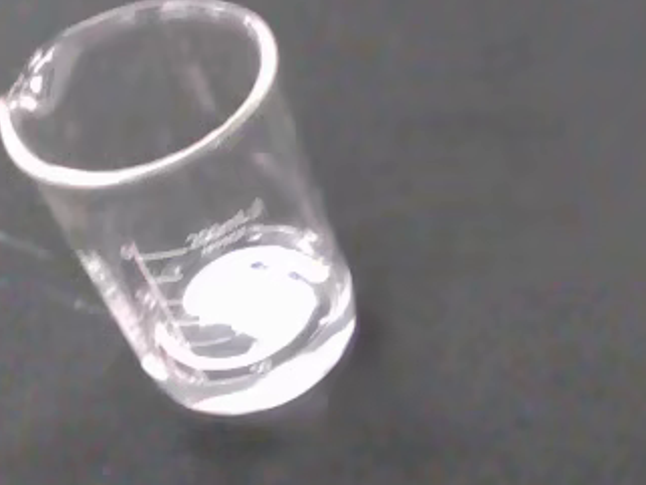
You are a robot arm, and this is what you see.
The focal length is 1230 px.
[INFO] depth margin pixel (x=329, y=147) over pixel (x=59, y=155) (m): 0.098
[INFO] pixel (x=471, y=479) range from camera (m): 0.315
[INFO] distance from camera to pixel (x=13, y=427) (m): 0.365
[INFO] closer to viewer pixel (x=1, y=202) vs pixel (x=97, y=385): pixel (x=97, y=385)
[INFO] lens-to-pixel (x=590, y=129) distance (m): 0.391
